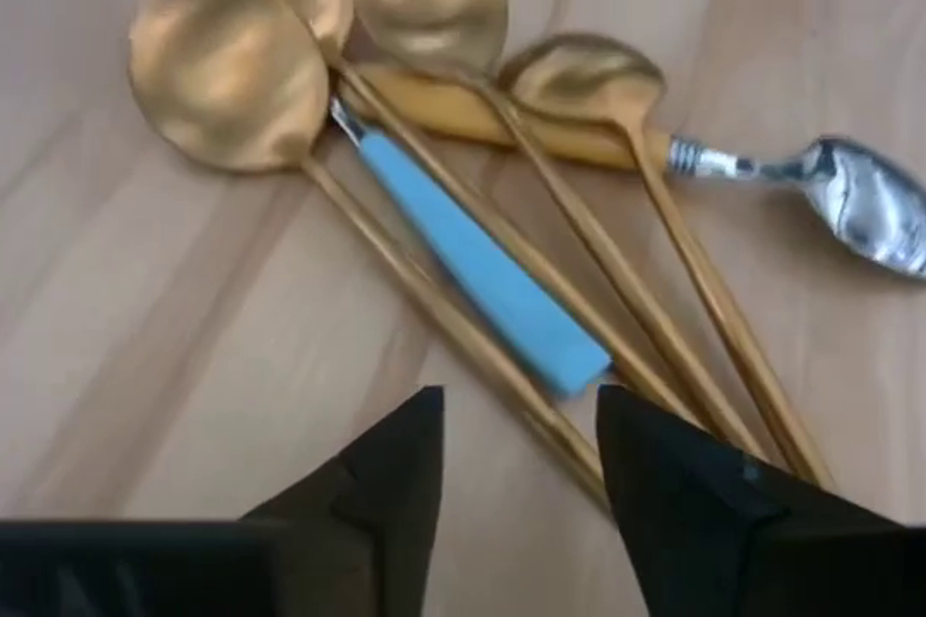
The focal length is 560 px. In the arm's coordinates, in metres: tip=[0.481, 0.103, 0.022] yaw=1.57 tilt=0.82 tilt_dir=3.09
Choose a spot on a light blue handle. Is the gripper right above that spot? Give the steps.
Light blue handle: at (481, 257)
Going straight down, the gripper lands at: (509, 433)
Error right in the picture: about -0.007 m
Error up in the picture: about 0.041 m
Picture right, in the arm's axes = (cos(yaw), sin(yaw)) = (cos(1.57), sin(1.57)) = (0.001, 1.000)
Picture up, in the arm's axes = (-sin(yaw), cos(yaw)) = (-1.000, 0.001)
Move = error right * picture right + error up * picture up = -0.007 * (0.001, 1.000) + 0.041 * (-1.000, 0.001) = (-0.041, -0.007) m
Goal = tip + move = (0.481, 0.103) + (-0.041, -0.007) = (0.440, 0.096) m
Length of the move = sqrt((-0.041)^2 + (-0.007)^2) = 0.042 m
Lined up (within 0.02 m)? 0.042 >= 0.02, so no
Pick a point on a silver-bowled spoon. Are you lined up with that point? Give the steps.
Silver-bowled spoon: at (883, 206)
Going straight down, the gripper lands at: (509, 433)
Error right in the picture: about 0.105 m
Error up in the picture: about 0.063 m
Picture right, in the arm's axes = (cos(yaw), sin(yaw)) = (cos(1.57), sin(1.57)) = (0.001, 1.000)
Picture up, in the arm's axes = (-sin(yaw), cos(yaw)) = (-1.000, 0.001)
Move = error right * picture right + error up * picture up = 0.105 * (0.001, 1.000) + 0.063 * (-1.000, 0.001) = (-0.063, 0.105) m
Goal = tip + move = (0.481, 0.103) + (-0.063, 0.105) = (0.418, 0.208) m
Length of the move = sqrt((-0.063)^2 + 0.105^2) = 0.122 m
Lined up (within 0.02 m)? 0.122 >= 0.02, so no
